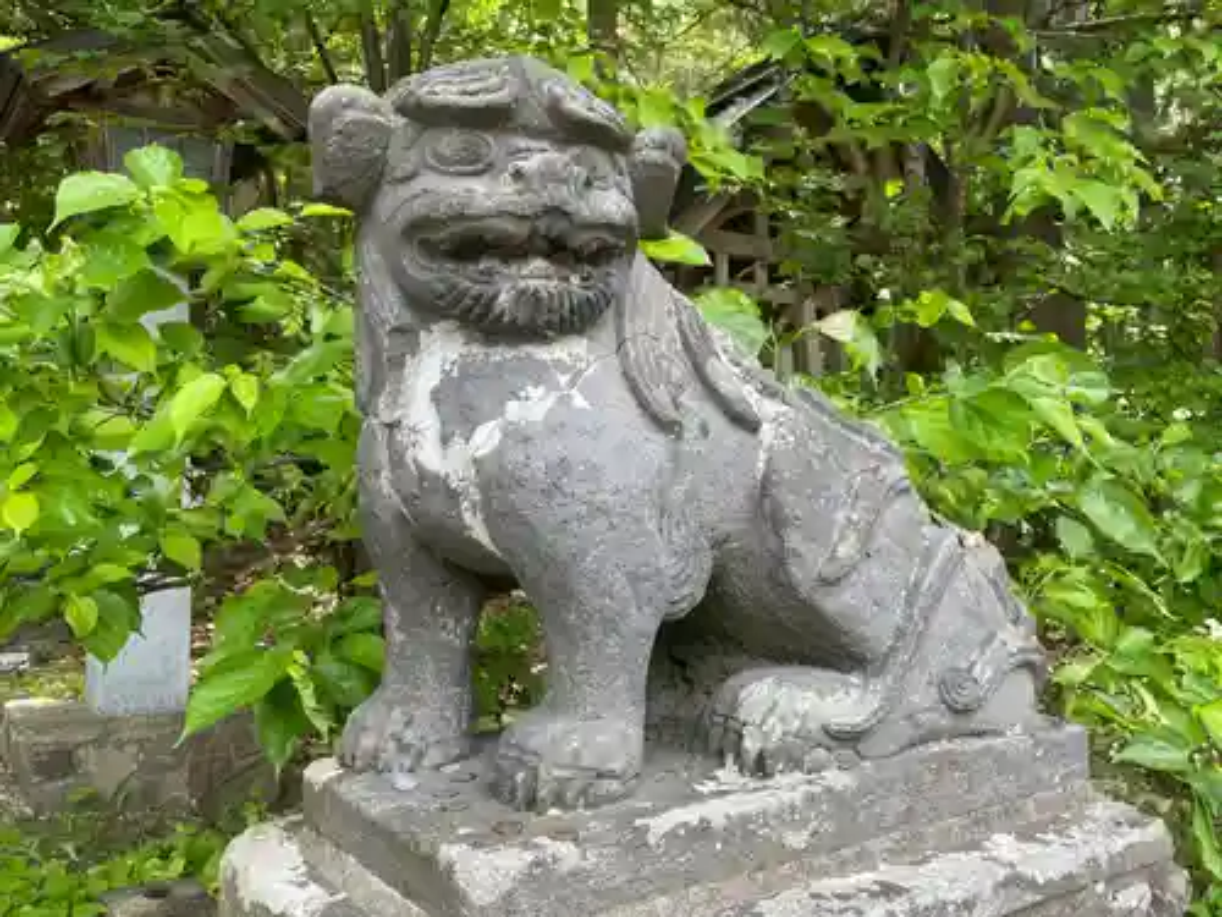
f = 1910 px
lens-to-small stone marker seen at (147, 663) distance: 4.50 meters
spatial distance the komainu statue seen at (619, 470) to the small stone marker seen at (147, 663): 2.91 meters
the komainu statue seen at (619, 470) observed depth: 1.85 meters
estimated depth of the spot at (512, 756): 1.85 meters
